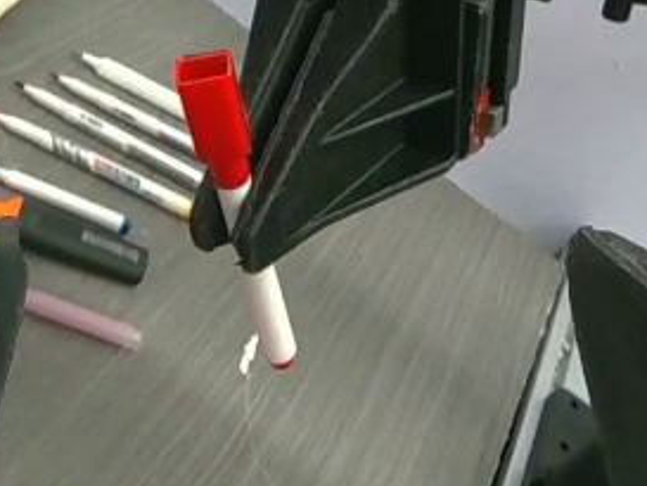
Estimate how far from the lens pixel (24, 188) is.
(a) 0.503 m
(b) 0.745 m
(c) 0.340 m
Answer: a
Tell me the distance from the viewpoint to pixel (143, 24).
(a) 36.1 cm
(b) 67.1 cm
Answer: b
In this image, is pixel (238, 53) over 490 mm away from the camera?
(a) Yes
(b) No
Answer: a
